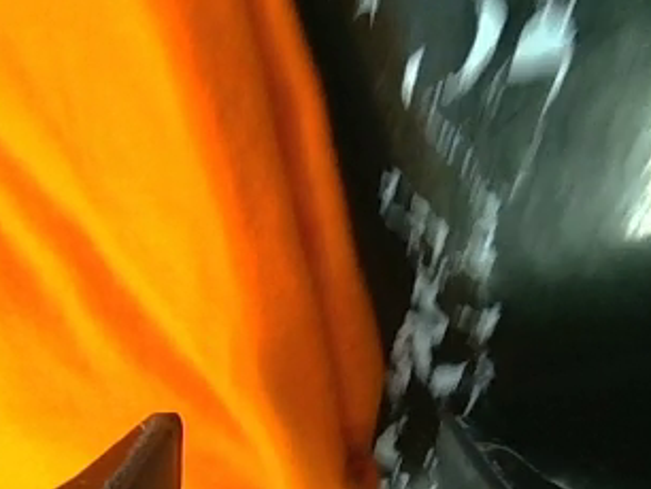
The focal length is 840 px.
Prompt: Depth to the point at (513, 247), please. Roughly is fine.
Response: 136 millimeters

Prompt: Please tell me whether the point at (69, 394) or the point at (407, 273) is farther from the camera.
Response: the point at (69, 394)

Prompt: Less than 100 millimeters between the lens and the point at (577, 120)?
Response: no

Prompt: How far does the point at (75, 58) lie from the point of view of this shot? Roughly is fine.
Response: 172 millimeters

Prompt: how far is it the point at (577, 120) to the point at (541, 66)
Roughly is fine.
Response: 10 millimeters

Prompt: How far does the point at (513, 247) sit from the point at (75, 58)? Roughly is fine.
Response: 96 millimeters

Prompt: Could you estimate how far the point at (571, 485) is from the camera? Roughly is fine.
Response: 137 millimeters

